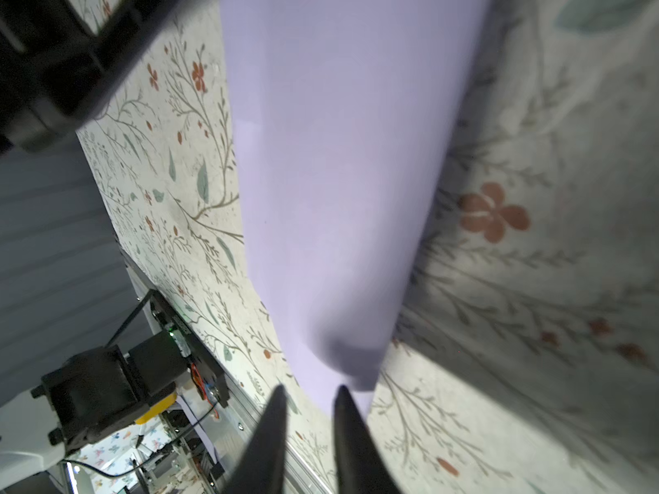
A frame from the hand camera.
Which is the more distant of pixel (211, 404) and pixel (95, 286)?
Pixel (95, 286)
Is pixel (335, 420) nearer than 10 centimeters to the camera or not? Yes or no?
Yes
Find the distance between pixel (42, 366) and the camera.
51.3 centimeters
